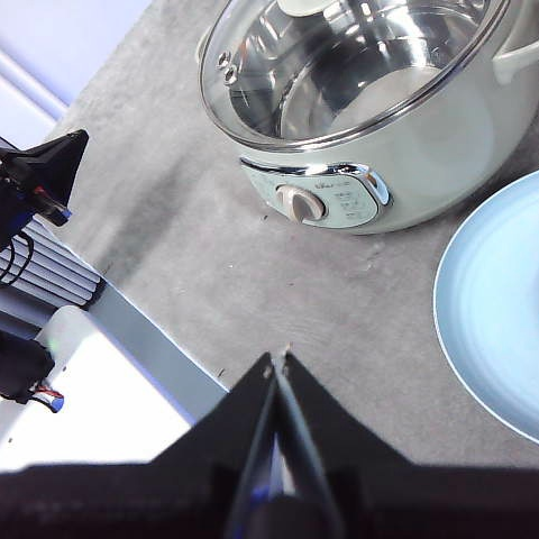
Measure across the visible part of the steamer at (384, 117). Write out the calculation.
Actual span ≈ 23.9 cm
Edge pixels: (209, 117), (533, 117)
Span in the image = 533 − 209 = 324 px
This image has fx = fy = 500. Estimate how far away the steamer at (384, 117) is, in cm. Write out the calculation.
Distance from the camera = focal length × actual span / span in the image = 500 × 23.9 / 324 = 36.9 cm
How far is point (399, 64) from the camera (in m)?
0.478
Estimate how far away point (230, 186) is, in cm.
54.6
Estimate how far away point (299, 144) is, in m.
0.332
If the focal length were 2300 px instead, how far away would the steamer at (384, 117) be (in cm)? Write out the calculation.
Distance from the camera = focal length × actual span / span in the image = 2300 × 23.9 / 324 = 169.7 cm
